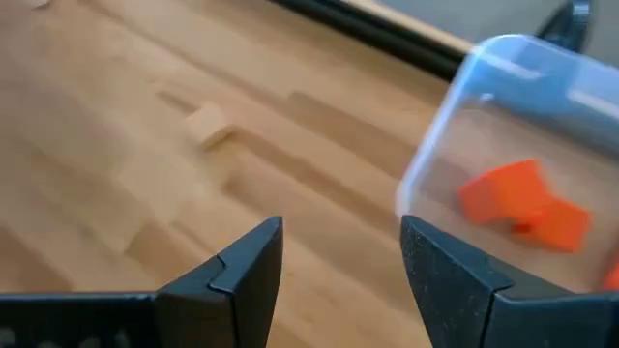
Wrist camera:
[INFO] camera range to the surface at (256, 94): 29.4 centimetres
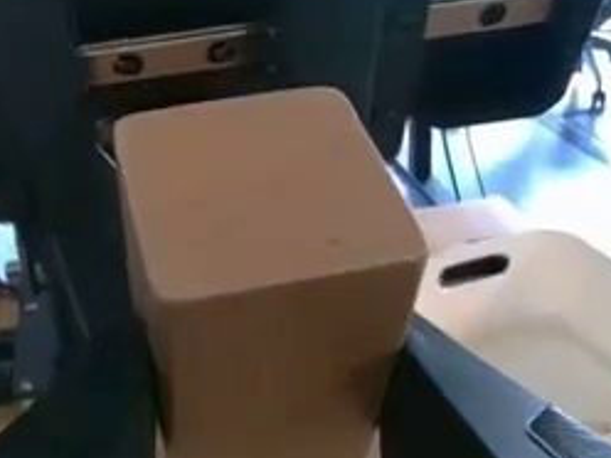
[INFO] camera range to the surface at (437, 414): 8.3 centimetres
